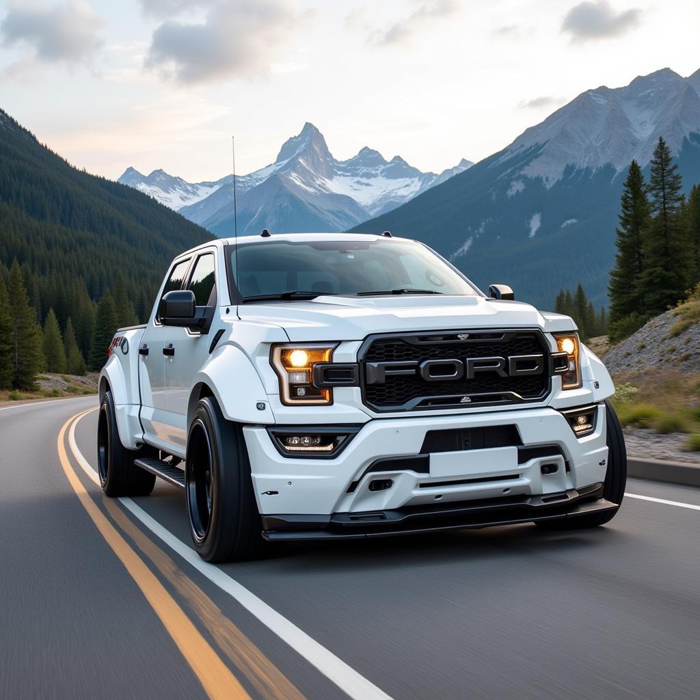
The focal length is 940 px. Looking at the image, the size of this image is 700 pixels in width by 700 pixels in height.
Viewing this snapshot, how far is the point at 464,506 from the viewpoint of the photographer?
5.03 m

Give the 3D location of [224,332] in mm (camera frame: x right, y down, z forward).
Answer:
(-777, -108, 5828)

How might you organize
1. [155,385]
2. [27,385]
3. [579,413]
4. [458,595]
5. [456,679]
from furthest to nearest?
[27,385] → [155,385] → [579,413] → [458,595] → [456,679]

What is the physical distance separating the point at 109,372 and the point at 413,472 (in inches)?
194

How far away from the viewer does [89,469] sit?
1172 cm

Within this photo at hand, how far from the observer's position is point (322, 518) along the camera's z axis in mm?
4898

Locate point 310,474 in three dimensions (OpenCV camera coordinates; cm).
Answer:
(-20, 65, 488)

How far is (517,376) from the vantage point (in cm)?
522

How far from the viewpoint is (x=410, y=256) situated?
7023mm

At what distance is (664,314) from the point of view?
98.7ft

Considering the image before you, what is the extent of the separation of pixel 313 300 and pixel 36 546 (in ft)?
8.49

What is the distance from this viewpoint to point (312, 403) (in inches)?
197

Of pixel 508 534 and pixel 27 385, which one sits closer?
pixel 508 534

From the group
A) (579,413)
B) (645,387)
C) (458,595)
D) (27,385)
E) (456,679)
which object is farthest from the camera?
(27,385)

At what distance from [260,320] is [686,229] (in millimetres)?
62768

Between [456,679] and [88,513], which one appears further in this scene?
[88,513]

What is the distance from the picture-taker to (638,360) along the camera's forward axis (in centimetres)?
2530

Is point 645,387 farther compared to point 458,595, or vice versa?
point 645,387

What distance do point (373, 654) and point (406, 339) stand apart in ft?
6.02

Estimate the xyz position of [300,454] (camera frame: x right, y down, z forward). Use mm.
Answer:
(-260, 548, 4945)

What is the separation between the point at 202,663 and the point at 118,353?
18.7ft

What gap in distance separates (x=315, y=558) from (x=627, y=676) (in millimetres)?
2421

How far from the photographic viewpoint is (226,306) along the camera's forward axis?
20.1 ft
